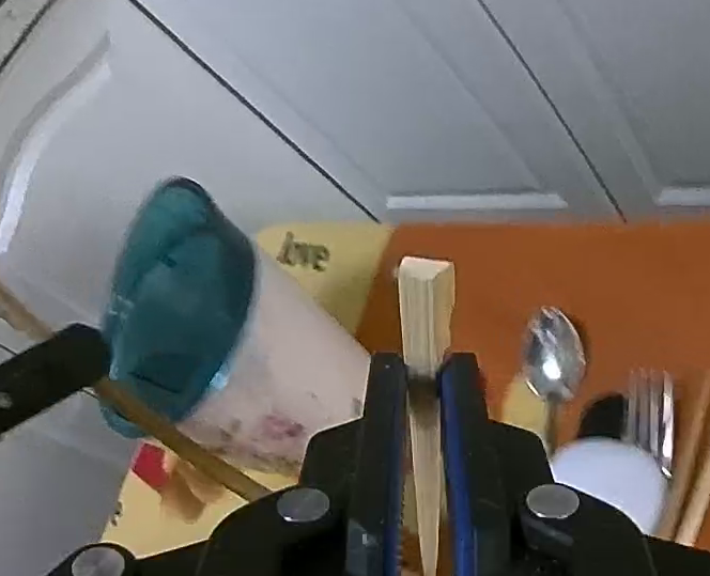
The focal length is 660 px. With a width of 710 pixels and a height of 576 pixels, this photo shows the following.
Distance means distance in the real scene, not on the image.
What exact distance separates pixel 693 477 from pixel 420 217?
2.756ft

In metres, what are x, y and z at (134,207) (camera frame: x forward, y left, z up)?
(0.831, 0.292, 0.100)

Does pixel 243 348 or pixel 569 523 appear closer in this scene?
pixel 569 523

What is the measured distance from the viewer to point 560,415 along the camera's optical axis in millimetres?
292

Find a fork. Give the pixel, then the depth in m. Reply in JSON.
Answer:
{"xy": [653, 404], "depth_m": 0.256}

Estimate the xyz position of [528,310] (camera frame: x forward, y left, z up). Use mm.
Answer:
(332, -89, -13)

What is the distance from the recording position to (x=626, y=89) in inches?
23.56

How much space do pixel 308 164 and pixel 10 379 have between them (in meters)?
0.892

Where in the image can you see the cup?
[207,336]

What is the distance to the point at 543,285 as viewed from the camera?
0.332 metres

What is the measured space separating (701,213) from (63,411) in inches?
32.94

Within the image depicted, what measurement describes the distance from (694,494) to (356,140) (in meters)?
0.769

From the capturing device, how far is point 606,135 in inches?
26.92

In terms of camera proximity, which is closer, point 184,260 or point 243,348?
point 243,348

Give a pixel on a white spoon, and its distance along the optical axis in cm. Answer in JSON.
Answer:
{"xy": [603, 470], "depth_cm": 24.6}

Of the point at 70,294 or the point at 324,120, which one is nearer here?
the point at 70,294

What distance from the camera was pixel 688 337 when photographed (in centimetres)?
26.6

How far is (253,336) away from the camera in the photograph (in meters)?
0.284

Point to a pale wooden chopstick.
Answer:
(421, 304)

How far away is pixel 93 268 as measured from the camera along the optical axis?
798 mm

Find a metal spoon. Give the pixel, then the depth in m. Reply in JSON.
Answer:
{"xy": [555, 357], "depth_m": 0.293}

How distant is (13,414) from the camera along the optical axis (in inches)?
6.88
